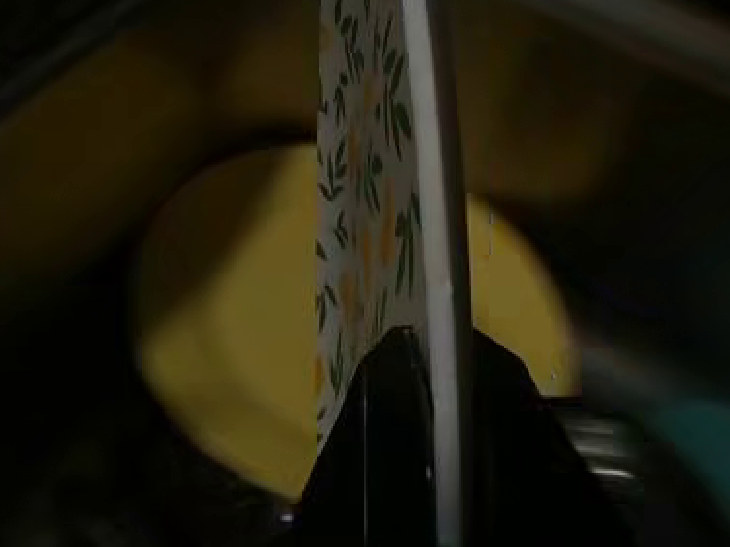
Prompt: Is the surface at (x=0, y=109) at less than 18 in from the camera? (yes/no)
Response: yes

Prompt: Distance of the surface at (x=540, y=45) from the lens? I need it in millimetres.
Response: 381 mm

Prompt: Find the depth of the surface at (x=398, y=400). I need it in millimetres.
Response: 80 mm

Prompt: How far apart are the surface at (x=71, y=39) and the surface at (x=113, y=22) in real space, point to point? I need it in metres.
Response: 0.019 m

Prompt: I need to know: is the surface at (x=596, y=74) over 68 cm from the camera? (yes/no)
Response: no

